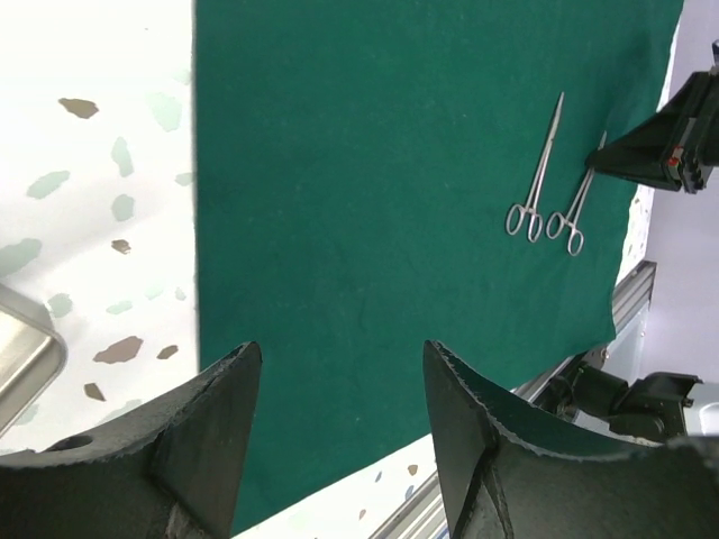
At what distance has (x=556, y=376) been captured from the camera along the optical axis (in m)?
0.587

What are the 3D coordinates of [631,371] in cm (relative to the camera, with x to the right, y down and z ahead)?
(50.8, 18.8, 83.1)

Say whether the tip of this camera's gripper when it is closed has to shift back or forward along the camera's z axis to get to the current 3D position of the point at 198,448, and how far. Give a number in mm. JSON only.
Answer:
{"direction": "back", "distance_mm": 60}

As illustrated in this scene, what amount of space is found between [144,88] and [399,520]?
41.4 cm

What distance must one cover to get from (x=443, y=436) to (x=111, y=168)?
0.562ft

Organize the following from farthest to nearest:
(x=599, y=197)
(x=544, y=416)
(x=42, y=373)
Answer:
(x=599, y=197) → (x=42, y=373) → (x=544, y=416)

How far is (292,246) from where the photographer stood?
255 mm

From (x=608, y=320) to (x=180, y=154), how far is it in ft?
2.108

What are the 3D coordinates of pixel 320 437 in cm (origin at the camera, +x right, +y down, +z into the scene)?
(-3.3, 11.8, 31.3)

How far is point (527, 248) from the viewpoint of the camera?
0.440m

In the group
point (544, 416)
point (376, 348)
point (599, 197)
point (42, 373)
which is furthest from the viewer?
point (599, 197)

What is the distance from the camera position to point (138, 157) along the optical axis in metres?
0.192

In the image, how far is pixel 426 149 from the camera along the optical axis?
0.307 meters

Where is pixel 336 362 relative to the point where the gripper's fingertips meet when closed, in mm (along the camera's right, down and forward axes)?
(-13, 37, 156)

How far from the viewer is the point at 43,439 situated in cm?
19.5

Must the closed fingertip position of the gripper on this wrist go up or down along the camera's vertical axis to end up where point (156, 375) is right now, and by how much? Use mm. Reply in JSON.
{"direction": "down", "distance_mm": 28}

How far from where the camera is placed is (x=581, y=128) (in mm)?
450

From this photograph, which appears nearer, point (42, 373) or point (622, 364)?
point (42, 373)

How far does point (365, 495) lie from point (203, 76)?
338mm

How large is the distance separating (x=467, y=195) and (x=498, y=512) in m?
0.305

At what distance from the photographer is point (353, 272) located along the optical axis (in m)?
0.292

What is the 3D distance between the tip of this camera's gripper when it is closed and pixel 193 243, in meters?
0.112

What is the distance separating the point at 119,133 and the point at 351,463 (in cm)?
28.0

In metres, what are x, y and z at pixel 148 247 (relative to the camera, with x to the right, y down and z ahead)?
(-0.102, -0.012, 0.204)

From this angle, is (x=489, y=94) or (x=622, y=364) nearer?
(x=489, y=94)

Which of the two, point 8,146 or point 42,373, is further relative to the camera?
point 42,373

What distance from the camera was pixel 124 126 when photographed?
184mm
